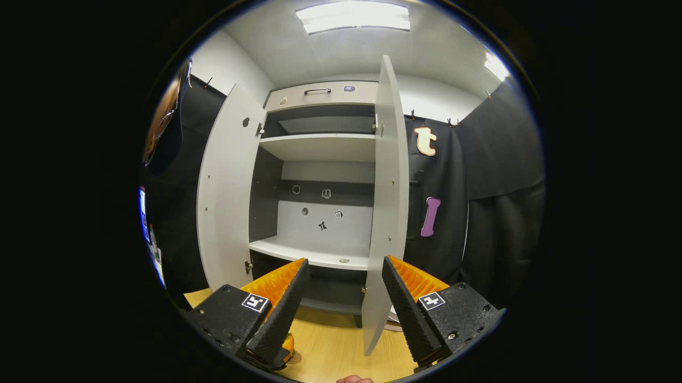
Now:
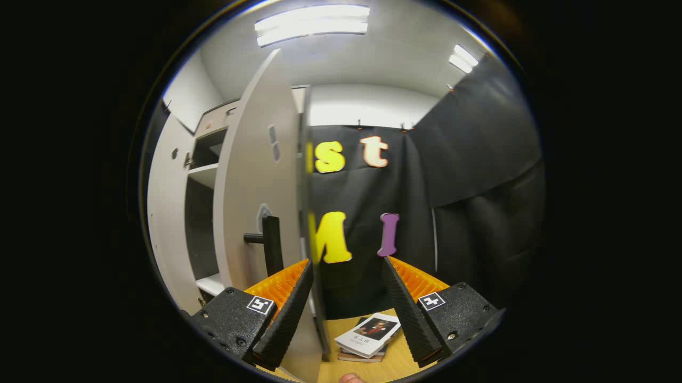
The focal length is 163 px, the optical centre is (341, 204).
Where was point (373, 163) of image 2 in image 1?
[424, 151]
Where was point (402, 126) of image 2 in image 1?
[448, 121]
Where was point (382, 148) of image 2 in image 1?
[431, 138]
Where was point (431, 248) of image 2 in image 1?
[462, 236]
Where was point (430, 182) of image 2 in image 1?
[469, 176]
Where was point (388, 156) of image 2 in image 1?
[436, 147]
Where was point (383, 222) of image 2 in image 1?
[428, 204]
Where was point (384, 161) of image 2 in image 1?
[433, 151]
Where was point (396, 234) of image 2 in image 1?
[435, 218]
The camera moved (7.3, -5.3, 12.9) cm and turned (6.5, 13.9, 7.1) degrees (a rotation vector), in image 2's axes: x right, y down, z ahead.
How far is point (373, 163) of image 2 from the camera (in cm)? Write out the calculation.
Same point in image 1: (424, 151)
Lens distortion: too large to triangulate
Estimated depth ≈ 89.4 cm
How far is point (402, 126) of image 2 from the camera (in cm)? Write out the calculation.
Same point in image 1: (448, 121)
Lens distortion: too large to triangulate
Estimated depth ≈ 94.7 cm
